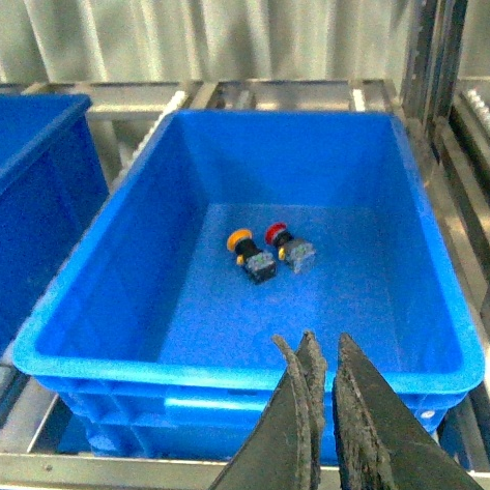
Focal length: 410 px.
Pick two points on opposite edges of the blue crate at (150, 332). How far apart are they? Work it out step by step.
True span ≈ 33.5 cm
Edges: (36, 308), (445, 252)
Span in the image = √((445 - 36)² + (308 - 252)²) = 413 px
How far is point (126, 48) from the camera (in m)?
1.213
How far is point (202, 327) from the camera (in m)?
0.514
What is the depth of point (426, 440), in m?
0.067
